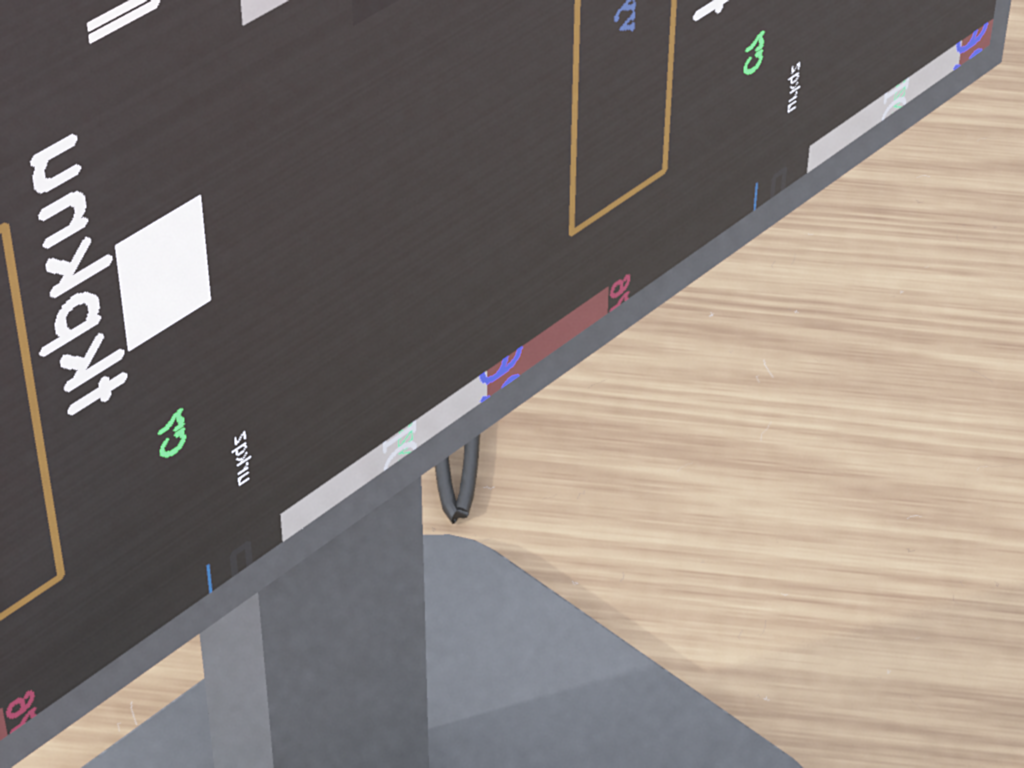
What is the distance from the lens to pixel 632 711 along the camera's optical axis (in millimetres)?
768

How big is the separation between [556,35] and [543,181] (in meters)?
0.040

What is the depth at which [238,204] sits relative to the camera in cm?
53.8

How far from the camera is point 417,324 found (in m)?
0.608

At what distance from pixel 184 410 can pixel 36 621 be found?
2.13 inches

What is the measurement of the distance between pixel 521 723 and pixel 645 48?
8.99 inches

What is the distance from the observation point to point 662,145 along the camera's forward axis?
65.0 cm

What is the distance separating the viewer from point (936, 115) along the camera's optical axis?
0.997 m

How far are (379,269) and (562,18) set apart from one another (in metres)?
0.070

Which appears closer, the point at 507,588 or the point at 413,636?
the point at 413,636

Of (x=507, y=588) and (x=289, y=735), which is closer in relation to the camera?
(x=289, y=735)

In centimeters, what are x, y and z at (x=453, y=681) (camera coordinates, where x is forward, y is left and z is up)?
(77.6, 1.7, -8.7)

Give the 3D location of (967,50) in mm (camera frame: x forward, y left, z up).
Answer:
(748, -129, 94)

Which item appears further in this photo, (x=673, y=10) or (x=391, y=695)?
(x=391, y=695)

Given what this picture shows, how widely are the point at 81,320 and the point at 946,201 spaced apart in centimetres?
50.5

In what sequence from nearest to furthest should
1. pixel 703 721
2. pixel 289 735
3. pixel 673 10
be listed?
pixel 673 10 < pixel 289 735 < pixel 703 721

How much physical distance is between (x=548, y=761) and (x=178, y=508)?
21.4 centimetres

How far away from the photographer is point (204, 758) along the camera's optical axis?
0.754 m

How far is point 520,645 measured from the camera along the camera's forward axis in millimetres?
787

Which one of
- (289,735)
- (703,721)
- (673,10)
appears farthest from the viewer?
(703,721)

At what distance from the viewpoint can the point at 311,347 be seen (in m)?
0.581

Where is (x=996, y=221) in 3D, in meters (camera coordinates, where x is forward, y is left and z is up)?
(0.951, -0.174, 0.058)

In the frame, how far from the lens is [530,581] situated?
80.6cm
